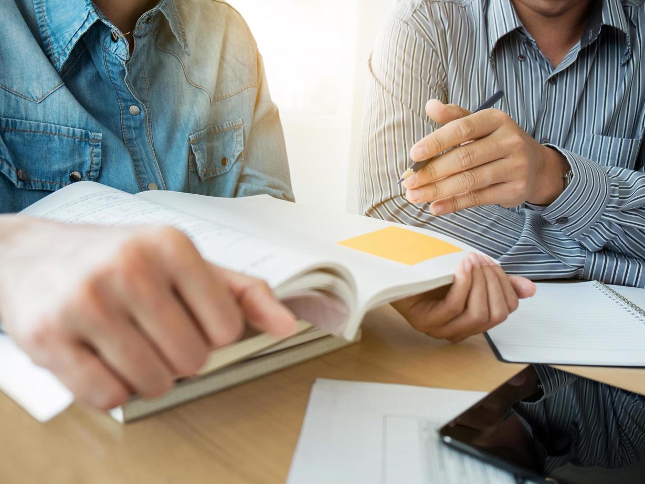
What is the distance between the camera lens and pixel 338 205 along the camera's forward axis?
2677 mm

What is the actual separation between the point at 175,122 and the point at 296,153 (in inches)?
70.1

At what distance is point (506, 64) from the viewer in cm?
106

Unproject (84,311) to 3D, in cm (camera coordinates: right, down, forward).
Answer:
(-13, 4, 27)

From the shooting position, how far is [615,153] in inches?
41.7

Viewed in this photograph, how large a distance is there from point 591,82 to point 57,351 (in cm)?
112

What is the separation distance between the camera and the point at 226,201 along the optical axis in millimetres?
641

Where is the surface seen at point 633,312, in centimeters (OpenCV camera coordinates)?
(39, 9, 63)

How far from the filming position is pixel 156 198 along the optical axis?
586mm

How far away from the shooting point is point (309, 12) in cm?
243

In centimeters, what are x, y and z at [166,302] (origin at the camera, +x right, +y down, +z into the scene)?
(-9, 3, 29)

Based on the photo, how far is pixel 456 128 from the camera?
0.64 metres

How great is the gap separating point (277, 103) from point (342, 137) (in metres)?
0.36

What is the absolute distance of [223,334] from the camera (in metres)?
0.30

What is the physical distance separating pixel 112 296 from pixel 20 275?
3.1 inches

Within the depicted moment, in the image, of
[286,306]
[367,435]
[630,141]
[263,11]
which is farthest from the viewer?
[263,11]

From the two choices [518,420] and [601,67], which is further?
[601,67]

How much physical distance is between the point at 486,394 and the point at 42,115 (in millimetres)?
663

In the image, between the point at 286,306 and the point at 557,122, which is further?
the point at 557,122

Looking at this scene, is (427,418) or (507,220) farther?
(507,220)

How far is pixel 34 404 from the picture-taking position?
1.17 feet

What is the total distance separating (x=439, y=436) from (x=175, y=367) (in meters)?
0.18

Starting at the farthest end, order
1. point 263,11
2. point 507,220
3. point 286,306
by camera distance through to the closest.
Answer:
point 263,11, point 507,220, point 286,306
